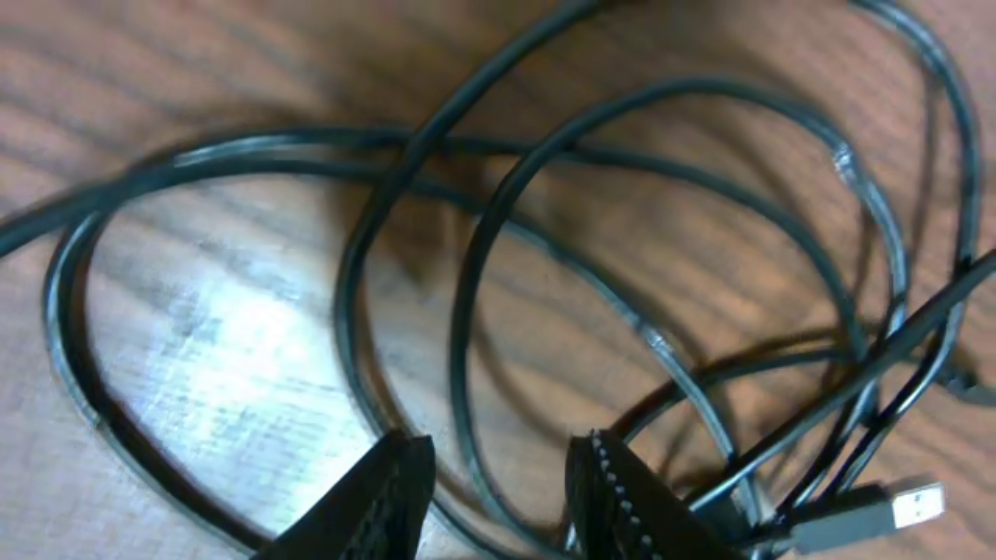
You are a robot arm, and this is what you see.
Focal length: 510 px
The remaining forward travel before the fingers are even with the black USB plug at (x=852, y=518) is 2 cm.
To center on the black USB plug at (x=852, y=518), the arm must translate right.
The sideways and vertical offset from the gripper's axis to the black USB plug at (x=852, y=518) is 10 cm to the right and 4 cm down.
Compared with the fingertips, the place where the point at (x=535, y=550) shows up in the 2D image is lower.
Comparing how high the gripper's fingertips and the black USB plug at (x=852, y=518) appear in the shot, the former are higher.
